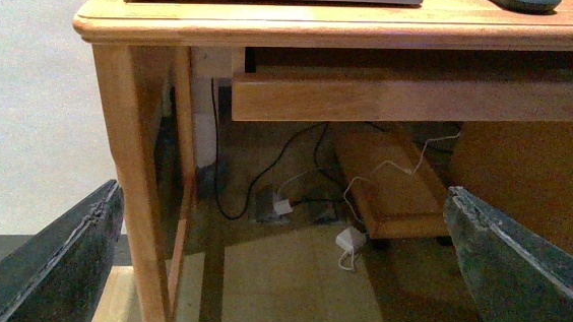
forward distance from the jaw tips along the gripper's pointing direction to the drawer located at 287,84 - 11 in.
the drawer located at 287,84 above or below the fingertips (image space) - Above.
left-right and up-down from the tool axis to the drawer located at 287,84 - Right by 1 in and down by 4 in.
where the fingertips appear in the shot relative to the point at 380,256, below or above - Above.
